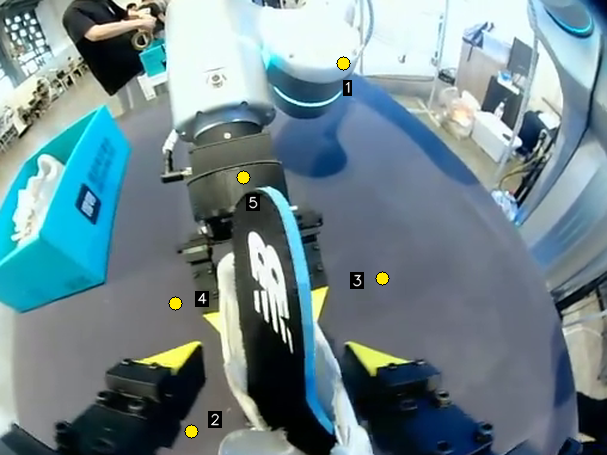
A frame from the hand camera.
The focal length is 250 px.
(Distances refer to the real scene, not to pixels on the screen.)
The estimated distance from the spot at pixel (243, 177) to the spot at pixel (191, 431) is 262 millimeters.
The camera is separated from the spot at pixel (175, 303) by 270 millimeters.
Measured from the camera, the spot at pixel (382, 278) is 283 millimeters away.
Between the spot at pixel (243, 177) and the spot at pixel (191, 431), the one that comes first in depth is the spot at pixel (243, 177).
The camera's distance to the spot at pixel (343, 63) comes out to 220 millimeters.
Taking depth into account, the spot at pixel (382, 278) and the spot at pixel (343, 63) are 241 millimeters apart.
